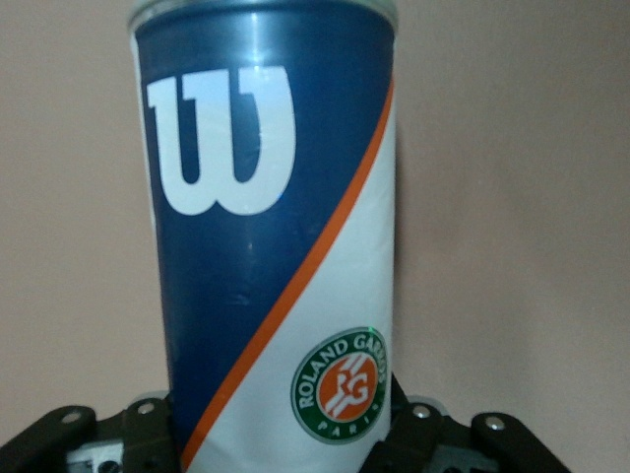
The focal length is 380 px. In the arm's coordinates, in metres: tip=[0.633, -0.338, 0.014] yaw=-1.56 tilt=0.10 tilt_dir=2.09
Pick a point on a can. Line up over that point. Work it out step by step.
Can: pixel (266, 96)
Going straight down, the gripper lands at: (300, 361)
Error right in the image ≈ 0.007 m, ignoring height (the point only appears left of the landing spot because of the viewpoint)
Error up in the image ≈ 0.104 m
Image right, in the arm's axes = (cos(yaw), sin(yaw)) = (cos(-1.56), sin(-1.56)) = (0.011, -1.000)
Image up, in the arm's axes = (-sin(yaw), cos(yaw)) = (1.000, 0.011)
Move = error right · image right + error up · image up = 0.007 · (0.011, -1.000) + 0.104 · (1.000, 0.011) = (0.104, -0.006) m
Target = tip + move = (0.633, -0.338) + (0.104, -0.006) = (0.737, -0.344) m
Distance to move = √(0.104² + (-0.006)²) = 0.104 m
Already lined up (within 0.02 m)? 0.104 ≥ 0.02, so no
